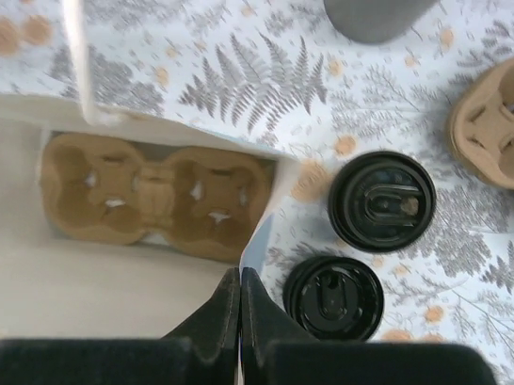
The brown cardboard carrier @ <496, 124> sideways from the fingers: how far? Reply in plain English. -> 25.3 cm right to line up with the brown cardboard carrier @ <496, 124>.
Work out how far the brown cardboard carrier @ <496, 124> is from the camera's viewpoint. Tell me briefly. -> 36.8 cm.
